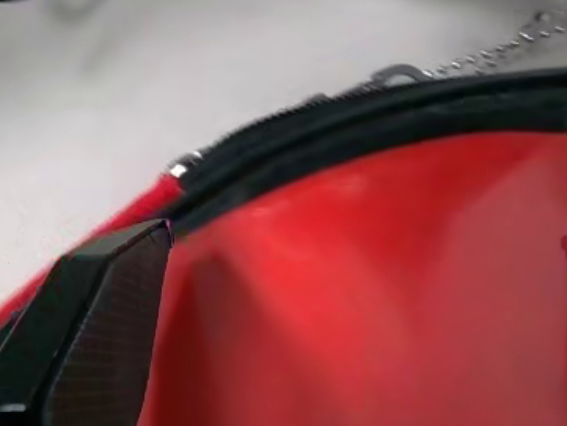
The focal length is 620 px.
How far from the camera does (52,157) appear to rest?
0.148 metres

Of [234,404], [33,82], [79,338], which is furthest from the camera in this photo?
[33,82]

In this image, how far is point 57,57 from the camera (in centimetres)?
16.5

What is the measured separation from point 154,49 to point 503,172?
0.097m

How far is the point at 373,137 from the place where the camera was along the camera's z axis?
0.387ft

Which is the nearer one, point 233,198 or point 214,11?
point 233,198

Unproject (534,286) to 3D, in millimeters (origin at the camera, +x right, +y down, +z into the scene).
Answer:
(42, 12, 103)

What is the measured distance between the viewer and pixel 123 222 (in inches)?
4.56

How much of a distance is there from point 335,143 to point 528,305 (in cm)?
4.5

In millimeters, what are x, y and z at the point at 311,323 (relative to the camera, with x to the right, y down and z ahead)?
(5, 18, 104)

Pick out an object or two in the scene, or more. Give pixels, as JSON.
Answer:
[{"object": "table tennis paddle", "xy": [438, 329]}]

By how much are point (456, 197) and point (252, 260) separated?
0.128 ft

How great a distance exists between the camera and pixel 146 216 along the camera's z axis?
0.386 ft

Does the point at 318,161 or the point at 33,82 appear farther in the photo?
the point at 33,82

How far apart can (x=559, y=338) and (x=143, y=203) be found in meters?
0.076

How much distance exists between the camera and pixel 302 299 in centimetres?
10.6

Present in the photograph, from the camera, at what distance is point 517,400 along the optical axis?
9.4 cm

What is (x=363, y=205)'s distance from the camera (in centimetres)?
11.3
